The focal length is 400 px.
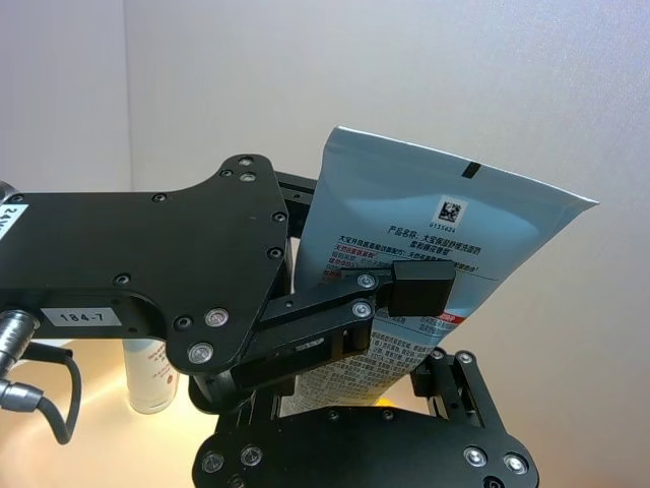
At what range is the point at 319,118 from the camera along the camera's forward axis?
43.6 centimetres

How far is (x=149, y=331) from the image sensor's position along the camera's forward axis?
0.358 ft

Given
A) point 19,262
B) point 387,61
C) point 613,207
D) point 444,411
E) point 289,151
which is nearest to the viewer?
point 19,262

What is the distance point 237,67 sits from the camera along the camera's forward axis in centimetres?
48.9

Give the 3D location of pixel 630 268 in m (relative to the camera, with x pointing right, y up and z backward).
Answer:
(0.225, -0.019, -0.293)

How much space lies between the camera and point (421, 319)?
0.136m

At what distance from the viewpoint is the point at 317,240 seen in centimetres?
12.6

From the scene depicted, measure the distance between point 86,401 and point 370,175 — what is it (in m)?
0.455

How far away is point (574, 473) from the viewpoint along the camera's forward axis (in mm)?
373

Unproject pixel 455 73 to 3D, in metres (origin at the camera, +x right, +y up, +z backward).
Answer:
(0.107, 0.141, -0.330)

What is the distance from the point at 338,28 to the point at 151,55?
348 mm

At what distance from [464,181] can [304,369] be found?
6.8cm

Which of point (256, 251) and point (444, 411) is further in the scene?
point (444, 411)

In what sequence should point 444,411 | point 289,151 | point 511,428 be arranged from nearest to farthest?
1. point 444,411
2. point 511,428
3. point 289,151

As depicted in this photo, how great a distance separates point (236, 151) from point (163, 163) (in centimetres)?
20.2

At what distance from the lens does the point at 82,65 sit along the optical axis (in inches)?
21.39

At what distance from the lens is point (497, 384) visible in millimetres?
397

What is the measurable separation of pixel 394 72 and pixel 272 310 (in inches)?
12.50

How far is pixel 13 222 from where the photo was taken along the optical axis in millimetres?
118

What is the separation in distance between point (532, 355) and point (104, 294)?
0.370 meters

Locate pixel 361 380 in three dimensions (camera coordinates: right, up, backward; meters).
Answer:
(0.013, -0.052, -0.152)

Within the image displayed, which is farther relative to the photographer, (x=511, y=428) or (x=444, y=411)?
(x=511, y=428)

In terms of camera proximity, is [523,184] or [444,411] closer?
[523,184]
